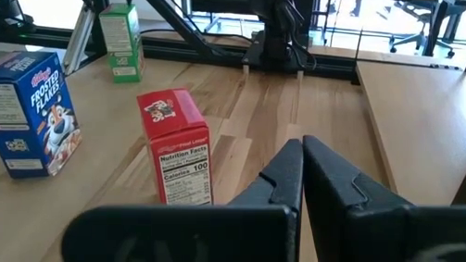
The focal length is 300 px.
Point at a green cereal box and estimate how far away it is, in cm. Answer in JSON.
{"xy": [119, 25], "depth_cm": 47.6}
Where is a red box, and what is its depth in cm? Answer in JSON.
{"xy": [173, 123], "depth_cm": 22.4}
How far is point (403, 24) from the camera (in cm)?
340.4
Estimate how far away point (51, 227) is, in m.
0.274
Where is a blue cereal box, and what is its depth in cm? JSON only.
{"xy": [21, 96], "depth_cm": 27.5}
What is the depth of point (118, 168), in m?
0.345
